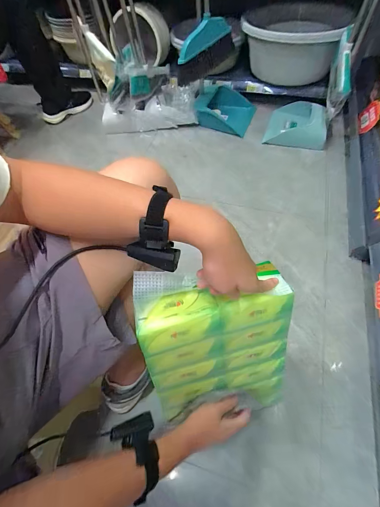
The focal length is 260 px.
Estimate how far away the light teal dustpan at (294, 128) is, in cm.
110.7
